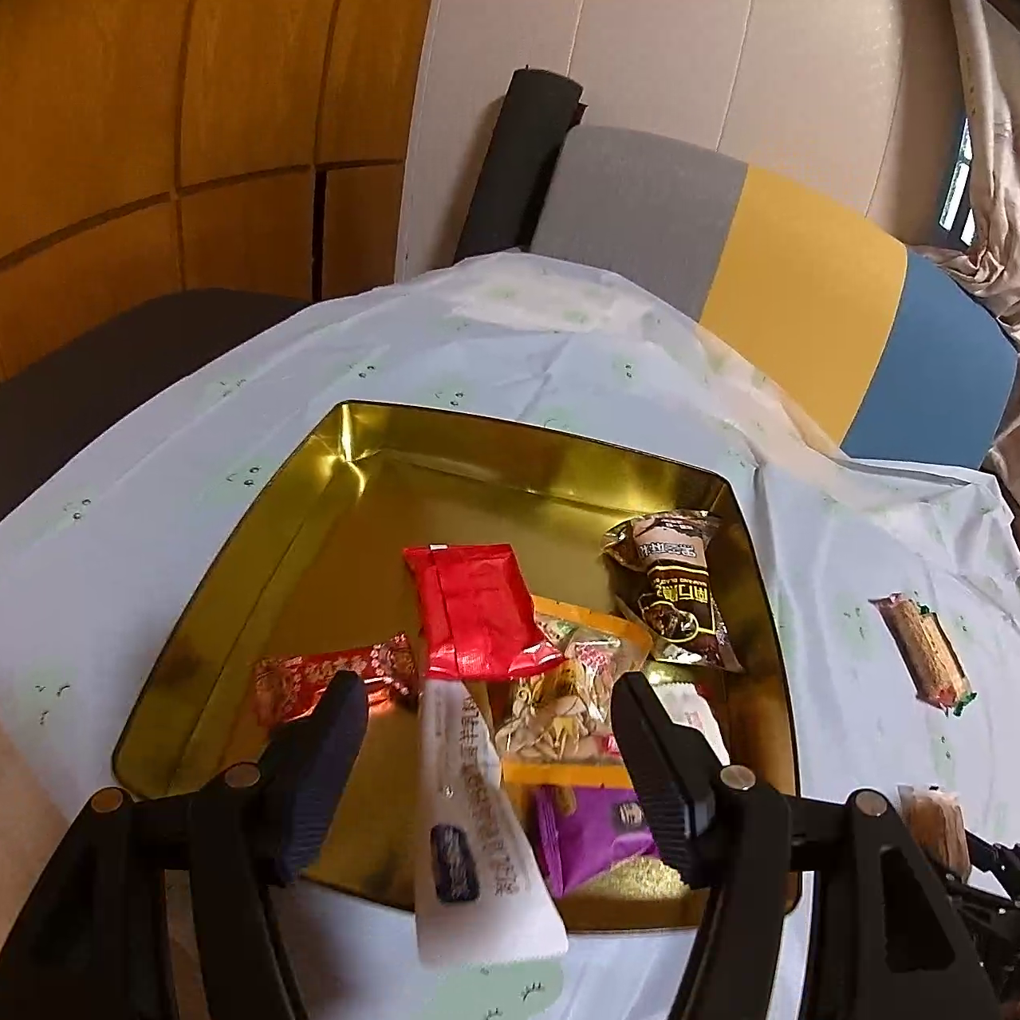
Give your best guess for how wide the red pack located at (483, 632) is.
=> 5.4 cm
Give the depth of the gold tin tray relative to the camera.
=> 27.5 cm
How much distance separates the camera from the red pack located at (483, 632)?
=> 21.9 cm
